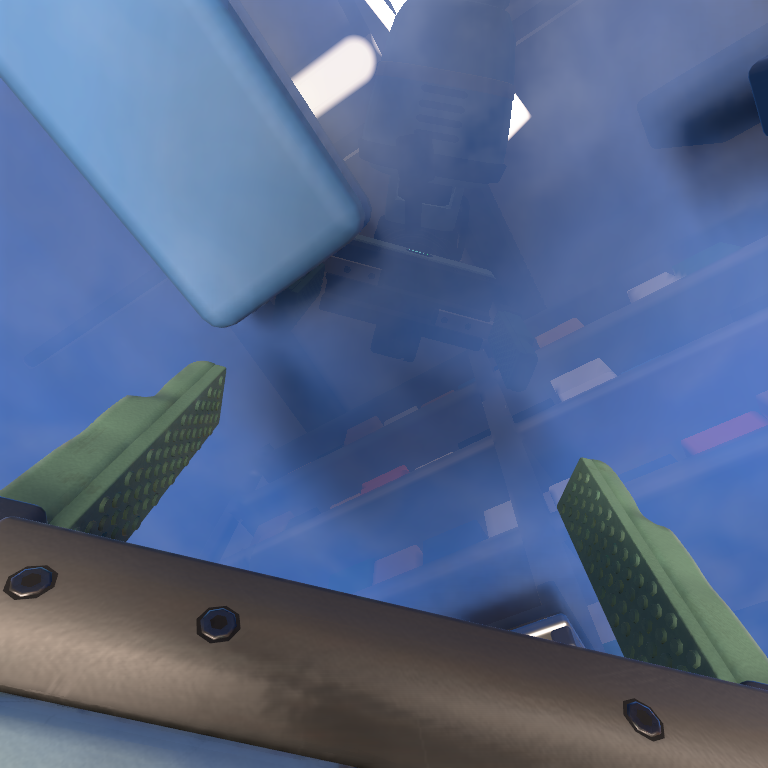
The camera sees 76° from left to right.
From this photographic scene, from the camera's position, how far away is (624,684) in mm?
61

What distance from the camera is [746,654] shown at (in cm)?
8.9

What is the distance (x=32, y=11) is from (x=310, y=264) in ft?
0.314

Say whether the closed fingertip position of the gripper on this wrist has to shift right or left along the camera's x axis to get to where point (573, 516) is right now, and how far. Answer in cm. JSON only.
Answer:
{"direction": "right", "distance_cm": 5.1}

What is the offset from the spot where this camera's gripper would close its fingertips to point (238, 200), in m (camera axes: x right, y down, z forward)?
(-0.048, -0.072, -0.007)

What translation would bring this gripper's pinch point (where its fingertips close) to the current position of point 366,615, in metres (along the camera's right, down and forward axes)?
(-0.007, 0.011, -0.091)

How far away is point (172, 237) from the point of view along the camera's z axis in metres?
0.150

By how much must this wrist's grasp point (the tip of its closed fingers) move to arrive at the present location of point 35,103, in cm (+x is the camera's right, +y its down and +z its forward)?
(-10.3, -9.7, -1.4)

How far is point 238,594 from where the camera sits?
5.8cm

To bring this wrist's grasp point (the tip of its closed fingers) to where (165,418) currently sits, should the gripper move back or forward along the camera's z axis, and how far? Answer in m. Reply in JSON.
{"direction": "back", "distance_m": 0.040}

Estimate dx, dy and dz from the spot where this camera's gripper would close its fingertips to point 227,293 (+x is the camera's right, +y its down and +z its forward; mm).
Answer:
(-55, -46, 4)

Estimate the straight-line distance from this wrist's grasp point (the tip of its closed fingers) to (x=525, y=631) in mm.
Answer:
151

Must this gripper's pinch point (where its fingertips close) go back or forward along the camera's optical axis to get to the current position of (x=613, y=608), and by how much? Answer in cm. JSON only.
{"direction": "back", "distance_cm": 3.6}

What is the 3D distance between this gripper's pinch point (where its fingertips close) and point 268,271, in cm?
6.6

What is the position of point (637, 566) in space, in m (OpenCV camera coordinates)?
(0.058, 0.042, 0.111)

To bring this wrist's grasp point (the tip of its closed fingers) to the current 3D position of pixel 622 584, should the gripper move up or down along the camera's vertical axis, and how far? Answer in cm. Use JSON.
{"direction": "down", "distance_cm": 3.0}

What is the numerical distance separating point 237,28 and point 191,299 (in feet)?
0.254

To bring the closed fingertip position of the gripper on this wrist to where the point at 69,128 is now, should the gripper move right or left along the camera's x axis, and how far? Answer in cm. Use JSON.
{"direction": "left", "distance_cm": 9.5}

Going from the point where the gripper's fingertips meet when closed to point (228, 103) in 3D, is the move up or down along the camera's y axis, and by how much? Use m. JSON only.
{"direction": "up", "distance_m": 0.095}

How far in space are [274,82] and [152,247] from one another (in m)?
0.061
